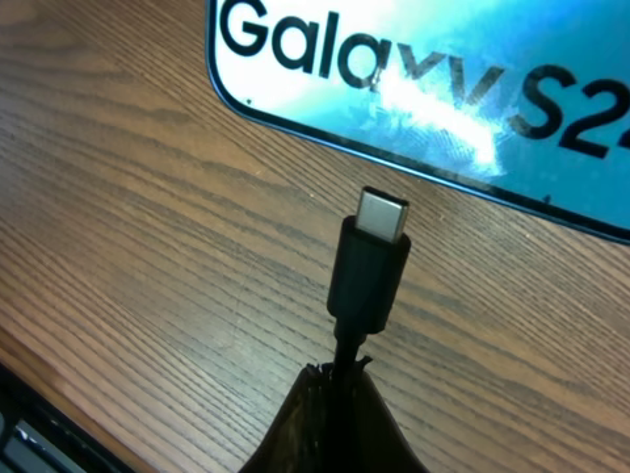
| true distance pixel (404,376) to pixel (255,360) (millimetres) | 85 |
| pixel (32,90) ↔ pixel (394,154) distance (millimetres) | 286 |
| depth reading for pixel (19,337) (millimetres) | 286 |
| closer: pixel (394,154) or pixel (32,90) | pixel (394,154) |
| further back: pixel (255,360) or pixel (441,208) | pixel (255,360) |
